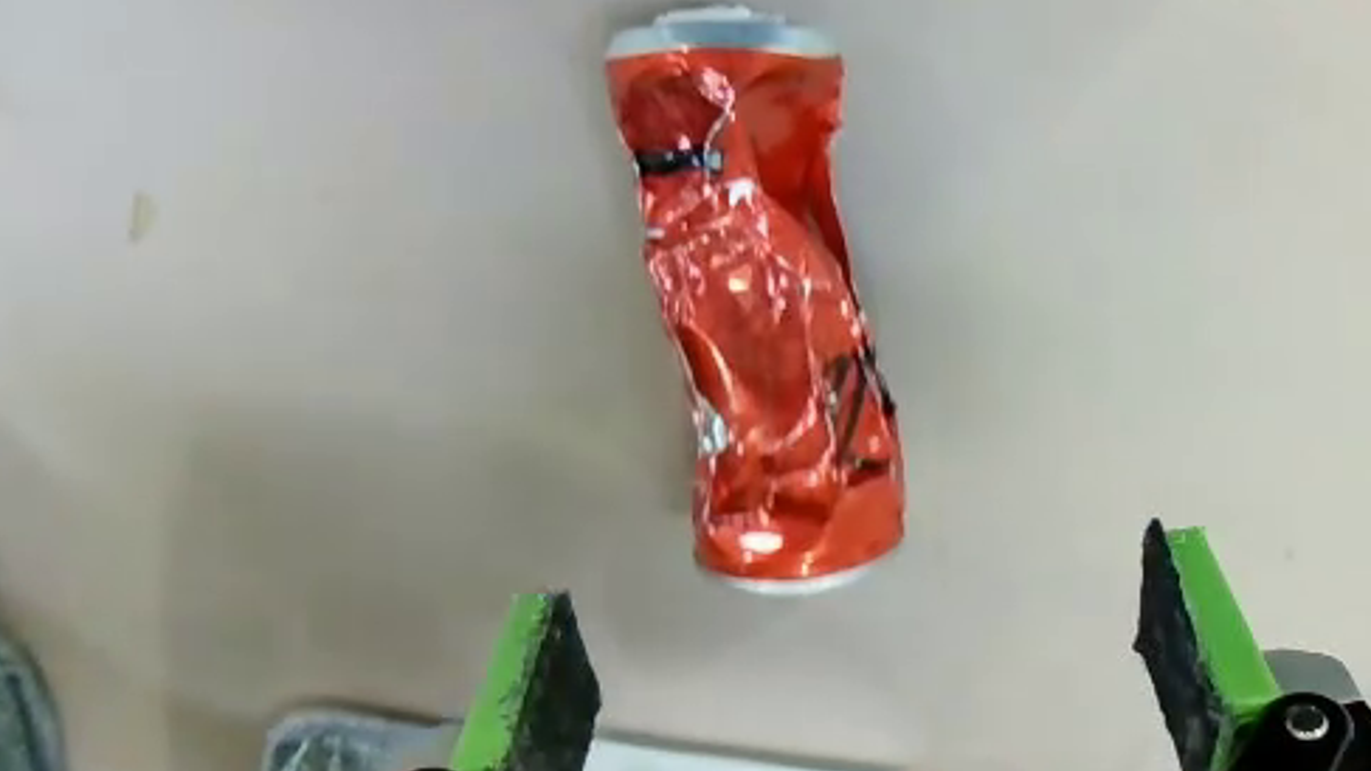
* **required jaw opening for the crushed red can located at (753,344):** 0.042m
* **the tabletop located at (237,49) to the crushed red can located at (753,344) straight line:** 0.144m
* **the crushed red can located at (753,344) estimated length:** 0.124m
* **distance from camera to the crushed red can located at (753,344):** 0.219m
